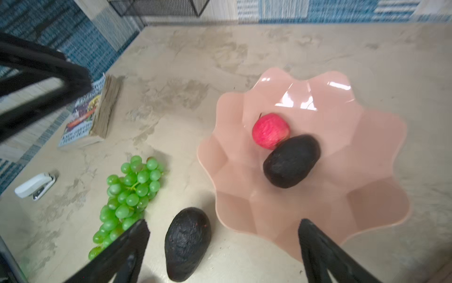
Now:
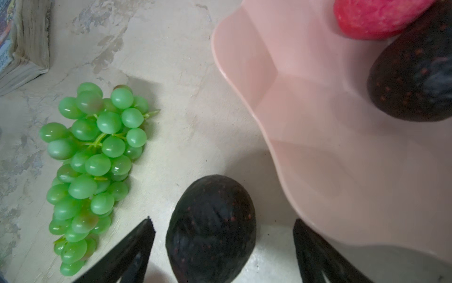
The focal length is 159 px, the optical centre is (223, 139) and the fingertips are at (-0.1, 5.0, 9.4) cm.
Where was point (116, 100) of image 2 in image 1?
[149, 165]
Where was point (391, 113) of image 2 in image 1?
[269, 182]
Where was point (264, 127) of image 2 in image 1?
[215, 185]
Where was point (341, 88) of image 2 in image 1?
[259, 169]
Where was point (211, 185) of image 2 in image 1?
[189, 210]
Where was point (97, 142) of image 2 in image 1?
[133, 187]
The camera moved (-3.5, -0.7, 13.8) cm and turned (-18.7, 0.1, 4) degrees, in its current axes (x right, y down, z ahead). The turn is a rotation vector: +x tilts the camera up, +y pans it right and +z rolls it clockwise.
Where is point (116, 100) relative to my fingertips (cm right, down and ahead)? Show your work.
In image 1: (149, 165)
Lens distortion: small
Without the rotation = (149, 165) rotated by (18.7, -0.1, -4) degrees = (149, 118)
Parallax in x = 149 − 116 = 33 px
Pixels from centre = 149 − 223 = -74 px
Depth = (focal length × move right − pixels from centre × move ahead) ÷ parallax = (159 × (-3.5) − (-74) × 13.8) ÷ 33 = (-556.5 − (-1021.2)) ÷ 33 = 464.7 ÷ 33 = 14.1 cm
Right of the camera ≈ -9.5 cm
Down from the camera ≈ -3.3 cm
From the fingertips = (right, down, depth) − fingertips = (-9.5, -3.3, 14.1) − (-0.1, 5.0, 9.4) = (-9.4, -8.3, 4.7) cm
Between the fingers? no
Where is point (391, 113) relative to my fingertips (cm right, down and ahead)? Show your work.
In image 1: (269, 182)
Lens distortion: small
Without the rotation = (269, 182) rotated by (18.7, -0.1, -4) degrees = (268, 126)
Parallax in x = 268 − 391 = -123 px
Pixels from centre = 268 − 223 = 45 px
Depth = (focal length × move right − pixels from centre × move ahead) ÷ parallax = (159 × (-3.5) − 45 × 13.8) ÷ (-123) = (-556.5 − 621) ÷ (-123) = -1177.5 ÷ (-123) = 9.6 cm
Right of the camera = (x − centre x) × depth ÷ focal length = (391 − 223) × 9.6 ÷ 159 = 10.1 cm
Down from the camera = (y − centre y) × depth ÷ focal length = (113 − 139) × 9.6 ÷ 159 = -1.6 cm
From the fingertips = (right, down, depth) − fingertips = (10.1, -1.6, 9.6) − (-0.1, 5.0, 9.4) = (10.2, -6.6, 0.2) cm
Between the fingers? no
